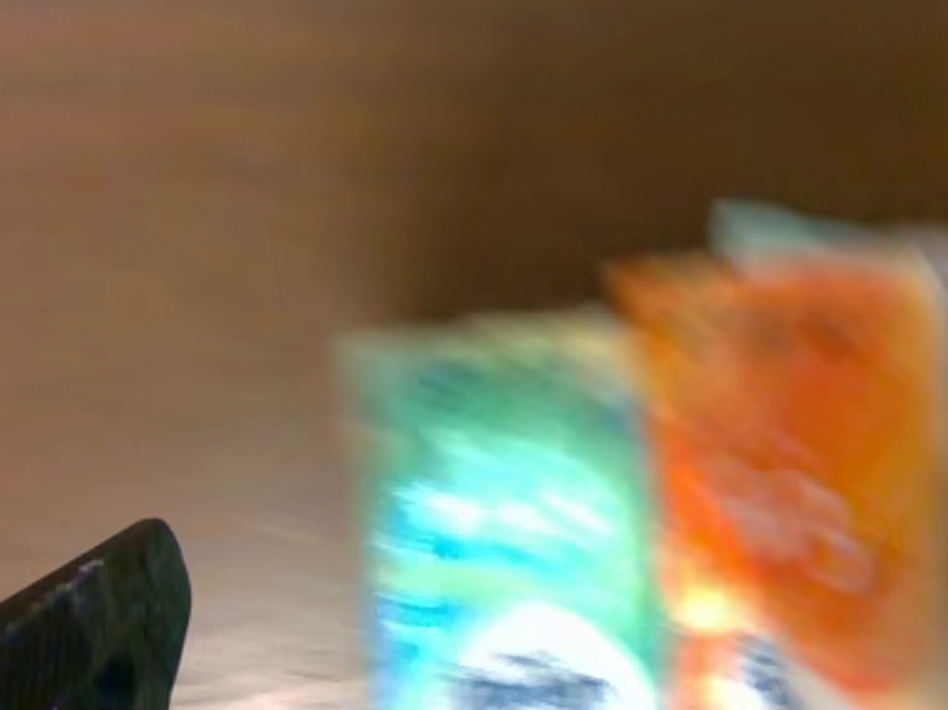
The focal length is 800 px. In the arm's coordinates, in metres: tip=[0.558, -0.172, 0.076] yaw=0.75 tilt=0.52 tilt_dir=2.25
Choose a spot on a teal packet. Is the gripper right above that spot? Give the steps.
Teal packet: at (503, 530)
Spot straight below the gripper: (557, 496)
Gap right in the image ≈ -0.010 m
Gap up in the image ≈ -0.007 m
Image right, in the arm's axes = (cos(yaw), sin(yaw)) = (cos(0.75), sin(0.75)) = (0.732, 0.682)
Image up, in the arm's axes = (-sin(yaw), cos(yaw)) = (-0.682, 0.732)
Move = gap right × image right + gap up × image up = -0.010 × (0.732, 0.682) + (-0.007) × (-0.682, 0.732) = (-0.003, -0.012) m
Target = tip + move = (0.558, -0.172) + (-0.003, -0.012) = (0.555, -0.184) m
Distance to move = √((-0.003)² + (-0.012)²) = 0.012 m
Lined up (within 0.02 m)? 0.012 < 0.02, so yes
